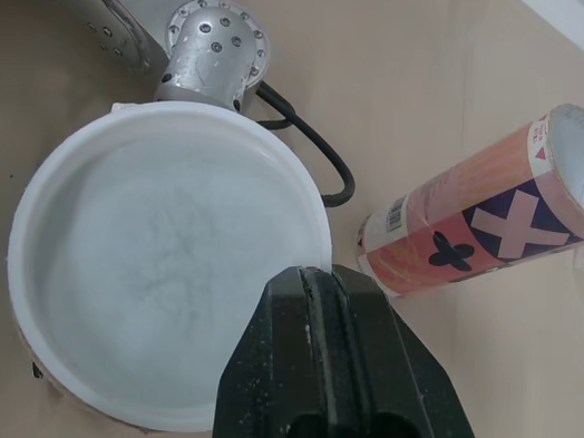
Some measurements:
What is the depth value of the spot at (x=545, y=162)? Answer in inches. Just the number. 7.7
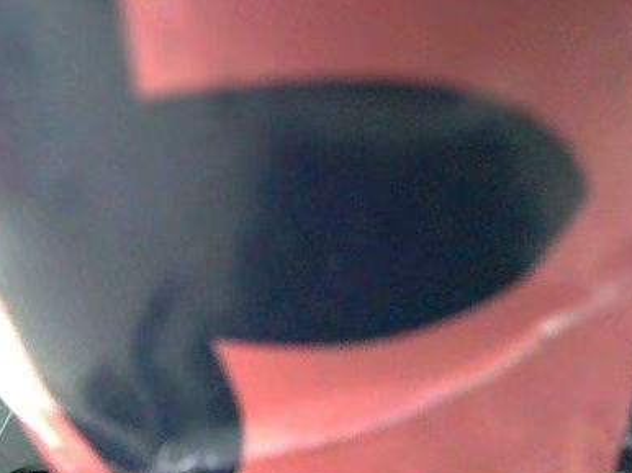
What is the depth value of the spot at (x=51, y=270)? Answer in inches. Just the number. 2.1
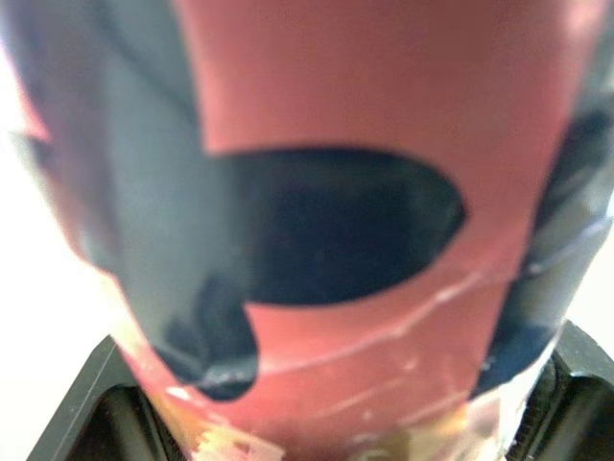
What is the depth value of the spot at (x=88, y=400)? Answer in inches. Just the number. 2.4
